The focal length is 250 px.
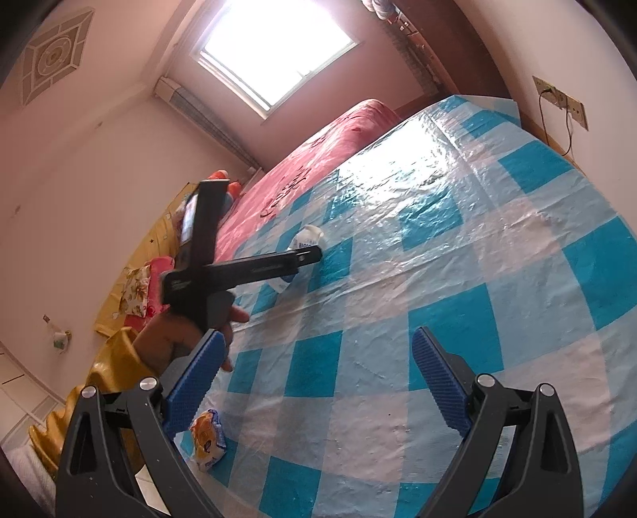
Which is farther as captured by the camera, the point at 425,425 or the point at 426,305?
the point at 426,305

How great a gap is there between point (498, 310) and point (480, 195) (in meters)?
0.104

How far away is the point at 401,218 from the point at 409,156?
0.396 feet

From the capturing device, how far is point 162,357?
7.41 inches

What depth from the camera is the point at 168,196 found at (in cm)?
229.6

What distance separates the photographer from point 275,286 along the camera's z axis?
31.1 cm

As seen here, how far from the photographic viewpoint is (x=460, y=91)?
964 millimetres

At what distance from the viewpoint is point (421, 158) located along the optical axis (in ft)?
0.868

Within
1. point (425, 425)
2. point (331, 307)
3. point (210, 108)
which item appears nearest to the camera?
point (425, 425)

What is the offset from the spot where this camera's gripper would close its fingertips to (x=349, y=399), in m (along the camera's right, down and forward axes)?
(0.018, 0.058, 0.023)

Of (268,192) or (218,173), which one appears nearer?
(268,192)

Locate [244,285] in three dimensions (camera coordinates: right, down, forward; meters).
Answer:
(-0.139, 0.041, 0.426)

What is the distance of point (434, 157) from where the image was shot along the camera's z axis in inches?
9.69

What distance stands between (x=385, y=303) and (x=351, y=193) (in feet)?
0.673

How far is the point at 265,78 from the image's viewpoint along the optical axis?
2183 mm

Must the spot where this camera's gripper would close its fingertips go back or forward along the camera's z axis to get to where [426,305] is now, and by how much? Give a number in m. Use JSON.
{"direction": "forward", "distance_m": 0.026}

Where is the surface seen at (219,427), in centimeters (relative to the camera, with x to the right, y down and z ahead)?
(-11.5, 18.7, 21.4)

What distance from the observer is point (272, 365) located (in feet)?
0.764

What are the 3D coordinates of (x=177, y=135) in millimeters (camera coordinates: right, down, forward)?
(-1887, -1665, 2479)

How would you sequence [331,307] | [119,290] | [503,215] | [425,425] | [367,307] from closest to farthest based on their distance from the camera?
[425,425]
[503,215]
[367,307]
[331,307]
[119,290]

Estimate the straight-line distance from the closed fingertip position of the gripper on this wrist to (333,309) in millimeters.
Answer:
93

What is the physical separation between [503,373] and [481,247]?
8.9 cm

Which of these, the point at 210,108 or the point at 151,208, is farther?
the point at 210,108

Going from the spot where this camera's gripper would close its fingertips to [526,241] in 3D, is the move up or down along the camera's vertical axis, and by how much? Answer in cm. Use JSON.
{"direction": "up", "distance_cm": 5.1}

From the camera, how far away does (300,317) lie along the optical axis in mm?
251

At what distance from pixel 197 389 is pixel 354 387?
111 mm

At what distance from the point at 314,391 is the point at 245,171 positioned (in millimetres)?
3355
